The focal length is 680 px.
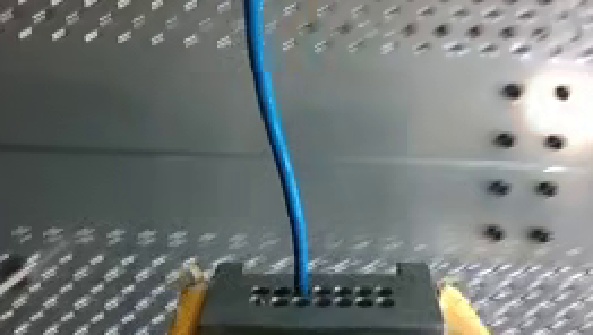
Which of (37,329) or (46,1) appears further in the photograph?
(37,329)

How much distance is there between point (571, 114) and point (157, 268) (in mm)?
282

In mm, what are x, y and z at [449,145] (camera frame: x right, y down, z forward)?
(97, -14, 431)

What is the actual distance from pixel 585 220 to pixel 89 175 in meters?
0.32

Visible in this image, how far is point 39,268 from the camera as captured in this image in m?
0.45

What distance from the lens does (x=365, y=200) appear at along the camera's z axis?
0.44m

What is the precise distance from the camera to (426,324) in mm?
124

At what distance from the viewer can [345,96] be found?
16.83 inches

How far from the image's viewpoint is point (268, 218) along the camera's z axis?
17.37 inches

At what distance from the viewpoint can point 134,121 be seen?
43.3cm

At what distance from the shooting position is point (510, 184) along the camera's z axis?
17.10 inches

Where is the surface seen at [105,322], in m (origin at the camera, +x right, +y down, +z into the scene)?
(-0.128, 0.104, 0.454)

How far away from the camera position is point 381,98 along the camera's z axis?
427 millimetres

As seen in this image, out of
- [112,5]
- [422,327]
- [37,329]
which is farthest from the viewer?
[37,329]

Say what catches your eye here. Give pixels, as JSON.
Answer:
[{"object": "thin blue cable", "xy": [274, 132]}, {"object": "grey perforated connector block", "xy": [320, 306]}]

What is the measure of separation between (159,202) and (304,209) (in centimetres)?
9.4

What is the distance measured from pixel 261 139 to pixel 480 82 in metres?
0.14

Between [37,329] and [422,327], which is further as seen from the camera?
[37,329]
